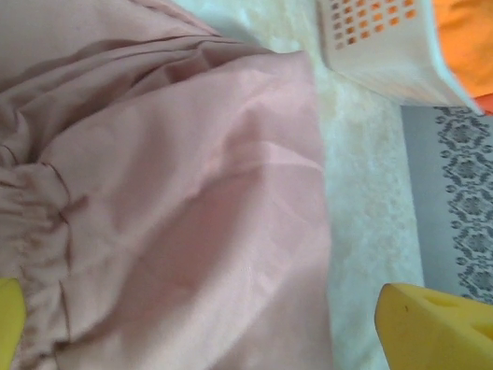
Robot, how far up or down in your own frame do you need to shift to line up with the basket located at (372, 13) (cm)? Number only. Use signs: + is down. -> -5.1
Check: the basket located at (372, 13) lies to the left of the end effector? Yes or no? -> no
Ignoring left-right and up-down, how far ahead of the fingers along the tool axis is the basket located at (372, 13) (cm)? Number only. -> 29.1
